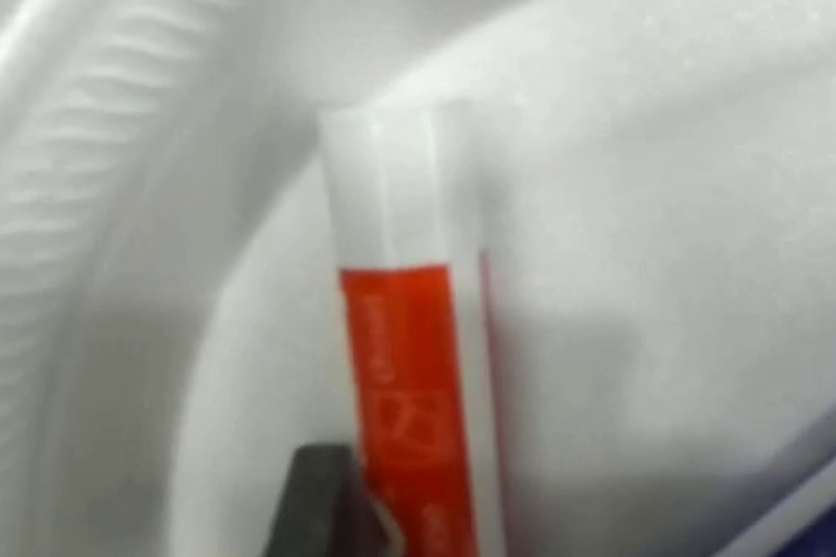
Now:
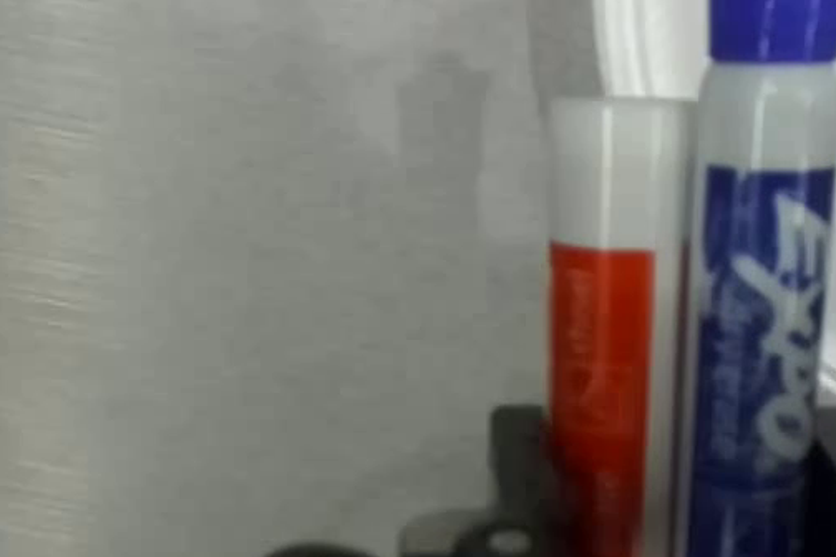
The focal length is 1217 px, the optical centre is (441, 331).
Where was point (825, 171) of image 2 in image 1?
moved
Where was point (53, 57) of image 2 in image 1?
out of view
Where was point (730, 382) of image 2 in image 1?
moved
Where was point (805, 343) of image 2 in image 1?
moved
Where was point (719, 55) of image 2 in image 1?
moved
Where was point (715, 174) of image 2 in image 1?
moved
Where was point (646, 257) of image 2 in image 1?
moved
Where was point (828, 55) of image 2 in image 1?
moved
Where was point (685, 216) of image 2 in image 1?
moved
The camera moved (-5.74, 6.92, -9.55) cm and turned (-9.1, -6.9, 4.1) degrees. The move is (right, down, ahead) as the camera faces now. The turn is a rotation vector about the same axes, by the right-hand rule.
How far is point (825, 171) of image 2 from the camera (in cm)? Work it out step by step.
In image 1: it moved, so can't triangulate
Depth ~ 14.1 cm
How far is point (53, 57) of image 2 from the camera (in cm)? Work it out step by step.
In image 1: out of view, so can't triangulate
Depth ~ 27.9 cm
